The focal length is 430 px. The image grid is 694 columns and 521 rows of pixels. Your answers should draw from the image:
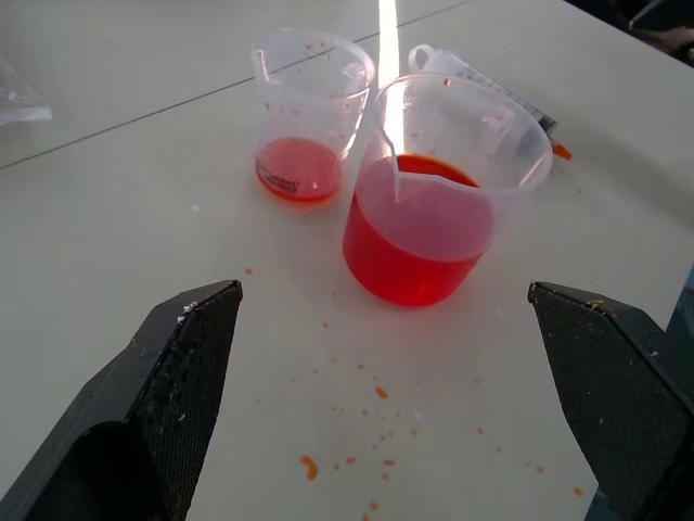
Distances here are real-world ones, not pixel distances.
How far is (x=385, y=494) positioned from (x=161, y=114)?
323 millimetres

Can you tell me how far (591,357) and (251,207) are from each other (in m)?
0.265

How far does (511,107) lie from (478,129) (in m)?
0.022

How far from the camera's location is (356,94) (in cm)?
27.2

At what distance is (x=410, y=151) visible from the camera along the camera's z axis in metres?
0.273

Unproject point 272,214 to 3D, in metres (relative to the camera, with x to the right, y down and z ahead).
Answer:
(-0.054, -0.035, 0.310)

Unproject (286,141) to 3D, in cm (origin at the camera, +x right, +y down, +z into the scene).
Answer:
(-3.9, -7.8, 27.7)

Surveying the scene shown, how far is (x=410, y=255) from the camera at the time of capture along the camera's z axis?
23.5 cm

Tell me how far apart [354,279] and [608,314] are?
0.711ft

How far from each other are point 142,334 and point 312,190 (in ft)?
0.793

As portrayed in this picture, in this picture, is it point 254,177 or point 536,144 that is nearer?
point 536,144

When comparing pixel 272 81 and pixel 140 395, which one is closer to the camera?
pixel 140 395

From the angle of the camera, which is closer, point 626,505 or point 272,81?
point 626,505

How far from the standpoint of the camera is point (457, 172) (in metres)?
0.276

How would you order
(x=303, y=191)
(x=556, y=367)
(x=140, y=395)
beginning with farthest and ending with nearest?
(x=303, y=191) → (x=556, y=367) → (x=140, y=395)

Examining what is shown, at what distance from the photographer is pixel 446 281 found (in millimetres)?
257

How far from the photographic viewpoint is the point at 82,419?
0.184 ft

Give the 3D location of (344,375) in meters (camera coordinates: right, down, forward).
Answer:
(-0.002, 0.065, 0.248)

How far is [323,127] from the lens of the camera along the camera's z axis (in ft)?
0.899

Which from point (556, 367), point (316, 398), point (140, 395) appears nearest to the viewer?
point (140, 395)

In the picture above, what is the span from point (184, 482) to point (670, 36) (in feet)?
3.956

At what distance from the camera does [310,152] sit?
0.280 meters

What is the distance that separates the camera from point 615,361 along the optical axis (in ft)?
0.234
